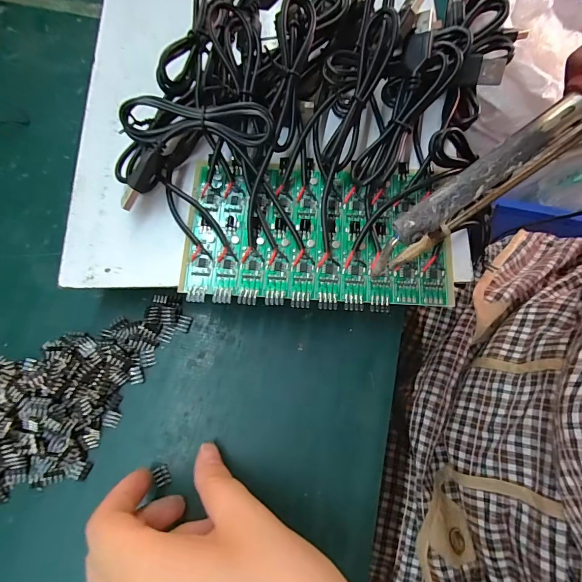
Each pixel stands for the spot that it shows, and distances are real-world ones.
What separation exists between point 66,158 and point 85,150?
0.053 m

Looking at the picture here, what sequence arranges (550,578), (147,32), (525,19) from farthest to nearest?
(525,19), (147,32), (550,578)

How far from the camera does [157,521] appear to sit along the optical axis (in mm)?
185

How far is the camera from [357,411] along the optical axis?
21.0 cm

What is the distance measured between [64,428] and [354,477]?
15.9 cm

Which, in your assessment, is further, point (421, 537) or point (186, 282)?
point (421, 537)

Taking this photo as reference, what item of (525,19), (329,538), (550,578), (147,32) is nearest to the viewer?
(329,538)

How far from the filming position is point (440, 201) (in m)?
0.153

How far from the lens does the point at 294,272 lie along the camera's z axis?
196 millimetres

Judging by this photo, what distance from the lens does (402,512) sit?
288 mm

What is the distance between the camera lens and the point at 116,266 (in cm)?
20.1

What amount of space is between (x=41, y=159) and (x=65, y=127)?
0.029 m

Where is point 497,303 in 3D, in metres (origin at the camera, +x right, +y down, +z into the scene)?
(0.170, 0.010, 0.307)

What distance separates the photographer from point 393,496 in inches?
11.52

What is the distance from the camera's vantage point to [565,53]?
0.676 metres

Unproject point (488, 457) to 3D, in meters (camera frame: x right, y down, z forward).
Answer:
(0.135, 0.114, 0.255)

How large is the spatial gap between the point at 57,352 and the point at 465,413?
0.282 metres

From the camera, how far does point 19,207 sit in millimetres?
248

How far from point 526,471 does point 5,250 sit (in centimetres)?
36.2

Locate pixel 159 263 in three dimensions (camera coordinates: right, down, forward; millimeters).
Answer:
(-71, -15, 200)

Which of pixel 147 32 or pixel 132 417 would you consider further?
pixel 147 32

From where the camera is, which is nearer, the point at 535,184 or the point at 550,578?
the point at 550,578

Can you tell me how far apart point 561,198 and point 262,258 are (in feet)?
2.717
